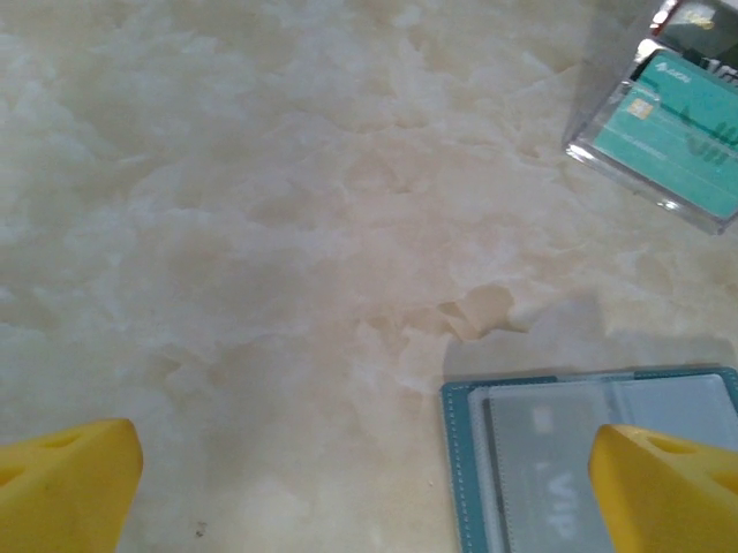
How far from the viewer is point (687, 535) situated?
0.07 meters

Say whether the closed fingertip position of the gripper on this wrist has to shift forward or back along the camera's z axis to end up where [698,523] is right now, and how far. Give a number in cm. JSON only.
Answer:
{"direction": "back", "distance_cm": 2.8}

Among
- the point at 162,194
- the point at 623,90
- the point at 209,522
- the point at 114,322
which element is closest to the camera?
the point at 209,522

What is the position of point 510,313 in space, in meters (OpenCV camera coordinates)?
(0.075, 0.017, 0.228)

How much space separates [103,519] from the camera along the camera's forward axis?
82mm

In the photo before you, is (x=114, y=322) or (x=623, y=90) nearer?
(x=114, y=322)

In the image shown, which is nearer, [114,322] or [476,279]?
[114,322]

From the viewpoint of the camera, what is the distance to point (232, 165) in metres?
0.23

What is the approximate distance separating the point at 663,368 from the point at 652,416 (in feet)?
0.11

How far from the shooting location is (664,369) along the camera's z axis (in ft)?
0.75

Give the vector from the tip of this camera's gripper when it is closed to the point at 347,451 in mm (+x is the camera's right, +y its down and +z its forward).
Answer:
(-7, 38, 98)

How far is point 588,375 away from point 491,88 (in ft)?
0.59

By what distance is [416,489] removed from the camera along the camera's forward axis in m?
0.19

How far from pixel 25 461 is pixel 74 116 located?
21.7cm

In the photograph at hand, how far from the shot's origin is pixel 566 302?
0.771 feet

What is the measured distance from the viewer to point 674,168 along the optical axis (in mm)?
258

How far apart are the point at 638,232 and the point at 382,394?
0.587ft

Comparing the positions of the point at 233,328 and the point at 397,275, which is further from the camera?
the point at 397,275

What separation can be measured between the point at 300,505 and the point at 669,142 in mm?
270

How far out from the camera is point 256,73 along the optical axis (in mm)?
260

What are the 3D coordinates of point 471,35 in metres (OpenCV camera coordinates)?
(0.073, -0.163, 0.299)

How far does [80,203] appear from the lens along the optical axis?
215 millimetres

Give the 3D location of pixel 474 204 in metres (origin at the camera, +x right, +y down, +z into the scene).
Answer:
(0.062, -0.042, 0.249)

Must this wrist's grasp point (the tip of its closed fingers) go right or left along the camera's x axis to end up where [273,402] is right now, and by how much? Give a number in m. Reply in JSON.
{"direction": "left", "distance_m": 0.038}

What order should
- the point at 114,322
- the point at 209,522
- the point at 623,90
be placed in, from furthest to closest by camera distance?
the point at 623,90, the point at 114,322, the point at 209,522

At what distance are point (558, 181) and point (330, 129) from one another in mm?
136

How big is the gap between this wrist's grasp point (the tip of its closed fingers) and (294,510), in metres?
0.11
